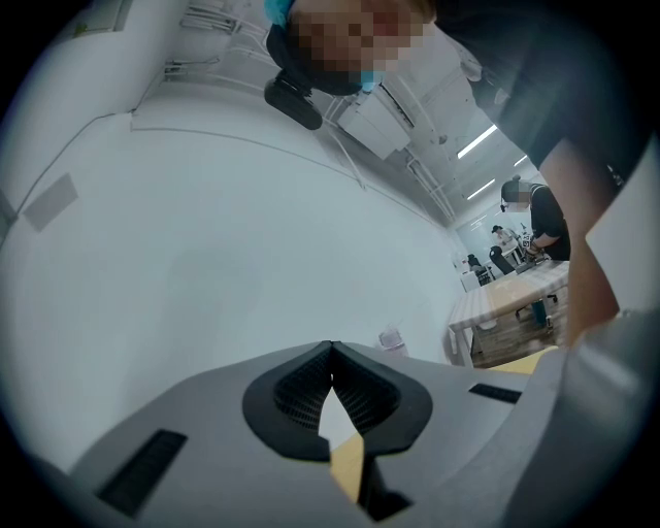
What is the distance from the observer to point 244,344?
337 millimetres

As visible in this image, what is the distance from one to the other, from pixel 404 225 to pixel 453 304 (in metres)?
1.090

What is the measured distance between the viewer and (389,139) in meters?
1.654

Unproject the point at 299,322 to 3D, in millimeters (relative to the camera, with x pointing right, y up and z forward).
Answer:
(-92, -173, 450)

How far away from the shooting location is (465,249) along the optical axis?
5093 millimetres

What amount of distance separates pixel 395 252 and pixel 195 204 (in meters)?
1.151

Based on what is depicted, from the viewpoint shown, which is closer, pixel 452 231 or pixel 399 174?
pixel 399 174

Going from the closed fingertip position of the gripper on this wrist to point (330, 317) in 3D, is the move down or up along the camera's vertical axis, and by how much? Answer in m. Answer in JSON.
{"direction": "down", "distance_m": 0.127}

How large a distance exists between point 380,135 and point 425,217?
1934 mm

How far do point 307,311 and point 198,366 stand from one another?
13.14 inches

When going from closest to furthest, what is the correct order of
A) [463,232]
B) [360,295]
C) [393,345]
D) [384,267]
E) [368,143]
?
[393,345], [360,295], [384,267], [368,143], [463,232]

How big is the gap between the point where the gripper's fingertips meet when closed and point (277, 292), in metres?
0.386

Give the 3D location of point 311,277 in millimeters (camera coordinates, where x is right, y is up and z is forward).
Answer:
(-66, -46, 556)

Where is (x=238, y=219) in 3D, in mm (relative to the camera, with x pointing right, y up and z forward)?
(-317, 160, 484)

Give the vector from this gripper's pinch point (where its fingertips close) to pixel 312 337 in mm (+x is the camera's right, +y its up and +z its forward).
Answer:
(-60, -169, 340)

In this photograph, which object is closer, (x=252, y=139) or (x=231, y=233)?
(x=231, y=233)

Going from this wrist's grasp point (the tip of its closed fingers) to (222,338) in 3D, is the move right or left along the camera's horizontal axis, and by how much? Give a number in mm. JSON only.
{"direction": "left", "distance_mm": 269}

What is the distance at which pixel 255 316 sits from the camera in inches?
15.21

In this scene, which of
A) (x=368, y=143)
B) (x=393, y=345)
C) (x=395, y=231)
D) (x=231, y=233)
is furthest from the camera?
(x=368, y=143)

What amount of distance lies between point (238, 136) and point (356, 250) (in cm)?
94.5

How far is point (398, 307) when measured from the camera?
0.793m

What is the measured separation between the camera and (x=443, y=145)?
2035 mm

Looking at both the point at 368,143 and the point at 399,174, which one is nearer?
the point at 368,143

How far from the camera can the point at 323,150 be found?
49.03 inches

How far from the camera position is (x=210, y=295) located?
341 mm

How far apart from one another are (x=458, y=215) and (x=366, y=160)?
582.1 cm

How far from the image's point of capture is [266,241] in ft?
1.684
